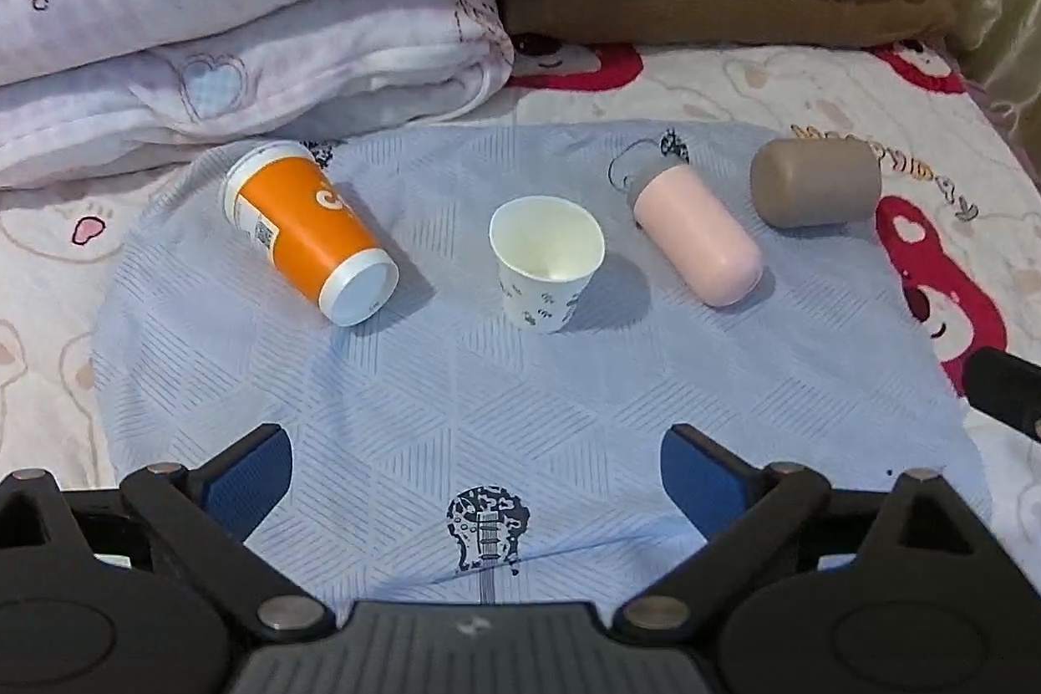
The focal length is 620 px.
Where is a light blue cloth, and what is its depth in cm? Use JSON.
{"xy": [545, 423], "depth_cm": 40.4}
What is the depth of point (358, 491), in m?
0.377
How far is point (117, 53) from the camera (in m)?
0.472
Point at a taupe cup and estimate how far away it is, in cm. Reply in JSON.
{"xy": [812, 181], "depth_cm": 44.9}
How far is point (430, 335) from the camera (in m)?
0.446
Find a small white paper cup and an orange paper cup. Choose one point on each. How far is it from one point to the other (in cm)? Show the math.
Small white paper cup: at (545, 262), depth ~ 41.5 cm
Orange paper cup: at (307, 231), depth ~ 41.7 cm
Gap in the image plane ~ 16.3 cm
Depth gap = 41.7 - 41.5 = 0.2 cm
Straight-line distance = sqrt(gap in the image plane**2 + depth gap**2) = sqrt(16.3**2 + 0.2**2) = 16.3 cm
